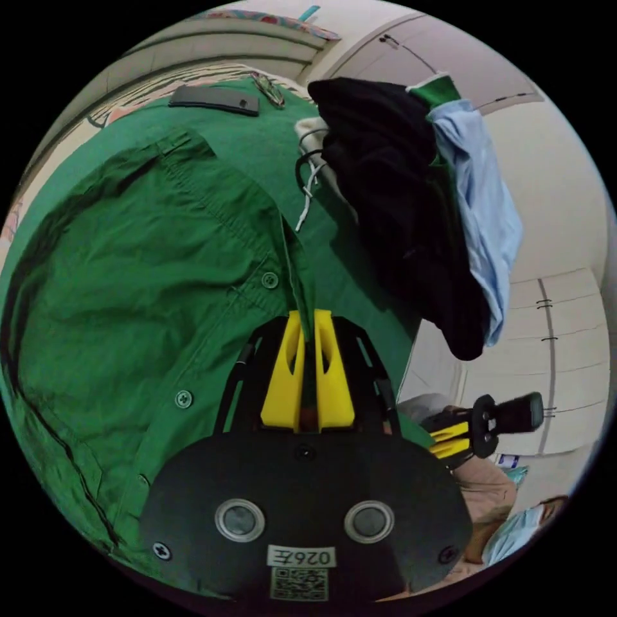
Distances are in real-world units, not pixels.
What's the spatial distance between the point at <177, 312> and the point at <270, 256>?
5 inches

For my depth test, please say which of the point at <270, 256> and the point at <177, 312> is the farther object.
the point at <270, 256>

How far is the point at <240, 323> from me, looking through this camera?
7 inches

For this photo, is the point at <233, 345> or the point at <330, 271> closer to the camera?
the point at <233, 345>

